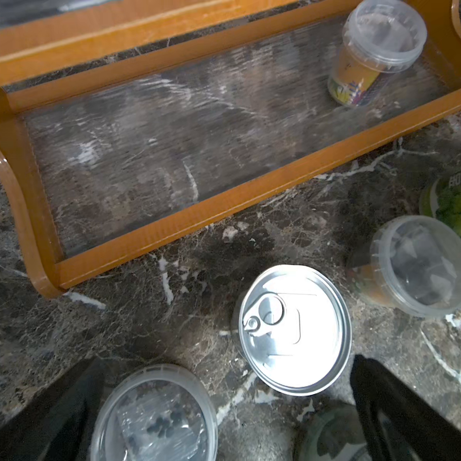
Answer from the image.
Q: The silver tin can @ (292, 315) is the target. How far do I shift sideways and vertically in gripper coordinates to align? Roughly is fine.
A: 4 centimeters to the right, 4 centimeters down
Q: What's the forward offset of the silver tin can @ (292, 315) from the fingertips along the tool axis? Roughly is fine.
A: 7 centimeters
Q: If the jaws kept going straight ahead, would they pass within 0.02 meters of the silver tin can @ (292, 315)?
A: no
